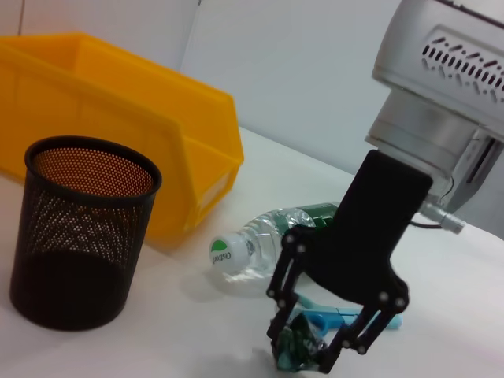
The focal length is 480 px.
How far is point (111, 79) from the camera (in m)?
0.517
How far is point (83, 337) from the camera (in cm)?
31.2
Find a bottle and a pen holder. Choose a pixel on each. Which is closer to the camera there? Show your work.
Bottle: pixel (268, 236), depth ≈ 41.4 cm
Pen holder: pixel (79, 236), depth ≈ 28.8 cm
Comparison: 28.8 < 41.4
Closer: pen holder
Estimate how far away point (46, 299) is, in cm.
30.3
